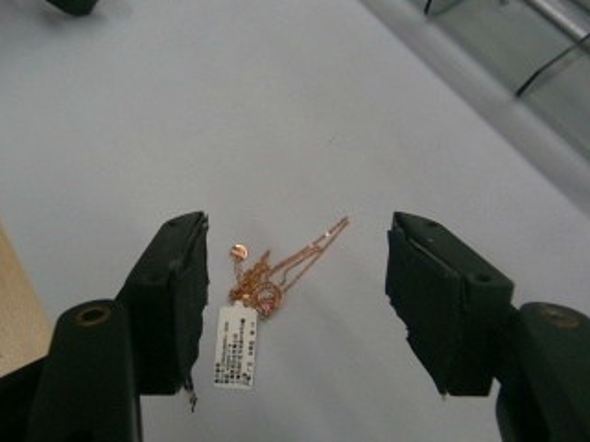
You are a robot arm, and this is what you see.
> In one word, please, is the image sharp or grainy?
Grainy
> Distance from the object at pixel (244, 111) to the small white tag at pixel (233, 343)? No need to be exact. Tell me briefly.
About 4 in apart.
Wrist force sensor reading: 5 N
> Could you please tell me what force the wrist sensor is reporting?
The wrist force sensor is reporting 5 N.
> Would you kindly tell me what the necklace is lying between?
It is lying between the two dark gripper fingers.
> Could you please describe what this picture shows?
A rose-gold coloured chain necklace with a printed label lies on a pale surface between the two dark fingers of a gripper.
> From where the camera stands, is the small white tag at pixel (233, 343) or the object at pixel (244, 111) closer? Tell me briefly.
I'd say the small white tag.
